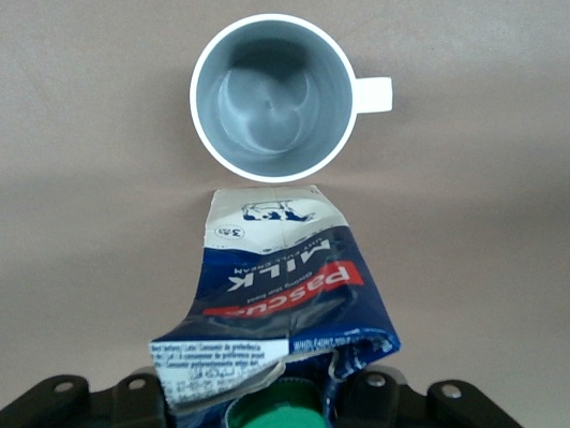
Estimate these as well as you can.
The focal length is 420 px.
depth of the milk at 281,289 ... 0.128 metres.
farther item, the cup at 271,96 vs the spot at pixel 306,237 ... The cup at 271,96.
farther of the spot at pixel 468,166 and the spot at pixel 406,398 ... The spot at pixel 468,166.
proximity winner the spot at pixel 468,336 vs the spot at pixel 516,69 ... The spot at pixel 516,69.
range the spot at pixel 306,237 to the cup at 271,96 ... 0.155 metres.
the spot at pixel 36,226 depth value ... 0.303 metres.
